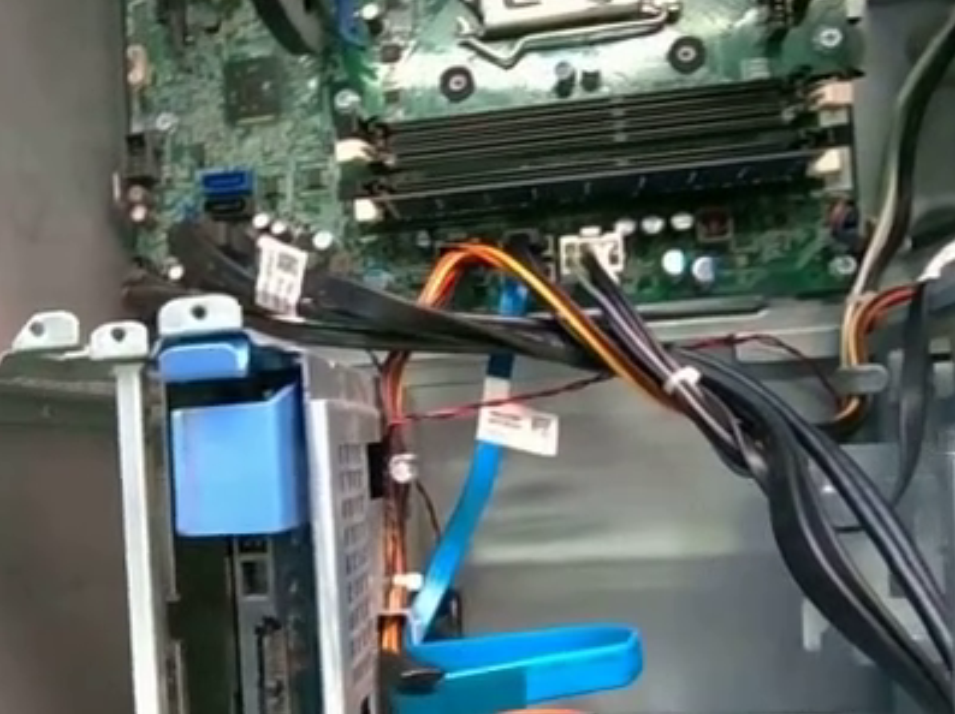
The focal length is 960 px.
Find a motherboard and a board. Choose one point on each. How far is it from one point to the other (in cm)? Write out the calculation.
Motherboard: at (390, 61), depth ≈ 32.6 cm
Board: at (220, 97), depth ≈ 33.7 cm
Offset across the image ≈ 6.1 cm
Depth offset = 33.7 - 32.6 = 1.1 cm
Distance = √(offset across the image² + depth offset²) = √(6.1² + 1.1²) = 6.2 cm
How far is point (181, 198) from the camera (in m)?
0.340
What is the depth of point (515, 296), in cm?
28.4
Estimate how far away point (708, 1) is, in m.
0.306
